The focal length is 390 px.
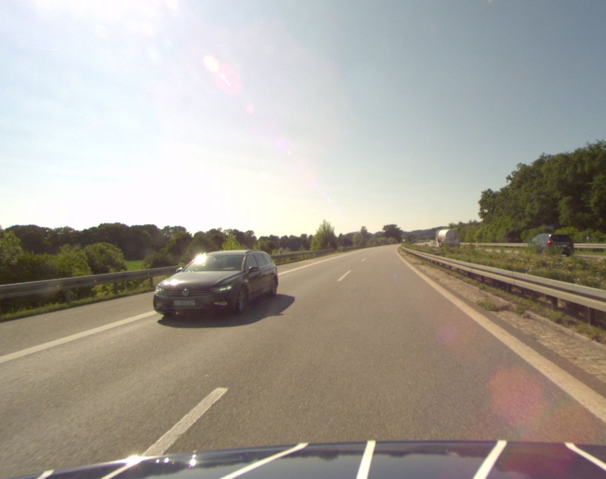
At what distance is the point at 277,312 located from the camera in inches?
384

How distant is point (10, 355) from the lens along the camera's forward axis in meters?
7.15

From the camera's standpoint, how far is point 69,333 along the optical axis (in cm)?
867

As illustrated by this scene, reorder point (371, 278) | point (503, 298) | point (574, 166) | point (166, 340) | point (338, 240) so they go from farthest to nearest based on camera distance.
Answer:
point (338, 240) → point (574, 166) → point (371, 278) → point (503, 298) → point (166, 340)

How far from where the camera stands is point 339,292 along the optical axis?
12.9 meters

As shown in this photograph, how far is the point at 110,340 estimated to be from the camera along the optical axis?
7.84 metres

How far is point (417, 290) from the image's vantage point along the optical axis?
12647 millimetres

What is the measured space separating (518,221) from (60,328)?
2627 inches

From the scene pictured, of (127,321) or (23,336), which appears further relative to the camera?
(127,321)

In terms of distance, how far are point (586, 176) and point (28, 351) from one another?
193ft

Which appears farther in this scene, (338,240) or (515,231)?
(338,240)

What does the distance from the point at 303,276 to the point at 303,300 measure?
823 cm

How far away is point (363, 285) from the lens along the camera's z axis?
14480 mm

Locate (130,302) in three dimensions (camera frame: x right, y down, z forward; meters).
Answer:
(-5.06, 1.95, 12.91)

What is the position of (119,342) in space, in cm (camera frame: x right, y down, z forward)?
(-317, 186, 763)

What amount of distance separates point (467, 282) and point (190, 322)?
9341mm

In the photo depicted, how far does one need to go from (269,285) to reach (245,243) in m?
31.8

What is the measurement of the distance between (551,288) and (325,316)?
15.7ft

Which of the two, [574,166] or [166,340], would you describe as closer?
[166,340]

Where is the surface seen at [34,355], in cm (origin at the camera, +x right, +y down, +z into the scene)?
(-416, 187, 704)

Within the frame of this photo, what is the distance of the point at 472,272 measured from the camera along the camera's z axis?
39.1 feet

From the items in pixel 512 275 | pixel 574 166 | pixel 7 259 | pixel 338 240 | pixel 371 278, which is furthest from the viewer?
pixel 338 240

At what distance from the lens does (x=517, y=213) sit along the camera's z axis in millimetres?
62673
